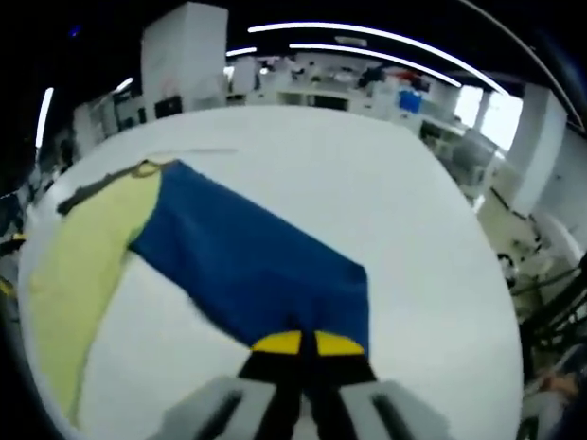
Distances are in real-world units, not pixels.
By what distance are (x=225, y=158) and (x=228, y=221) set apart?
0.189m

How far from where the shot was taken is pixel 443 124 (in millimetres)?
1698

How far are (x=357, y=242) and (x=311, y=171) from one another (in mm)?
148

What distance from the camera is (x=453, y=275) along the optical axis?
0.144 metres

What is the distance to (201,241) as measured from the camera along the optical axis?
0.169 metres

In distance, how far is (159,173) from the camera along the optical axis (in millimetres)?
291

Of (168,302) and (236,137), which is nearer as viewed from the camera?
(168,302)

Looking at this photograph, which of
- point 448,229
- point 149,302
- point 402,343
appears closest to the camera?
point 402,343

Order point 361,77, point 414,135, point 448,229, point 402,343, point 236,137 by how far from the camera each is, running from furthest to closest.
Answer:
point 361,77, point 414,135, point 236,137, point 448,229, point 402,343

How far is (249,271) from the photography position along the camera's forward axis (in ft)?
0.496

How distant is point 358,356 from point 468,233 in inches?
9.70

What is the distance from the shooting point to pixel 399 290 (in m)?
0.138

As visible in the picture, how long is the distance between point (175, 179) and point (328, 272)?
10.58 inches

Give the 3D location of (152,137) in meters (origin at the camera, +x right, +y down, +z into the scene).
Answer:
(-0.537, -0.329, 0.573)

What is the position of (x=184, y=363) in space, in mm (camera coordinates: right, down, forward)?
(-76, 94, 92)

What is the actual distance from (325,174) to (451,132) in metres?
2.756

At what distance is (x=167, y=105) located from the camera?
1.909 meters

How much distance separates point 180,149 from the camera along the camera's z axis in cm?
39.9

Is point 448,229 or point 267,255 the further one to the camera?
point 448,229

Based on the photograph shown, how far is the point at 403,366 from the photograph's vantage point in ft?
0.296

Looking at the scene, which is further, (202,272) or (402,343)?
(202,272)

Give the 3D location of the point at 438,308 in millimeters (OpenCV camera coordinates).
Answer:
(121, 72, 120)

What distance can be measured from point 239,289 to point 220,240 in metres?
0.055
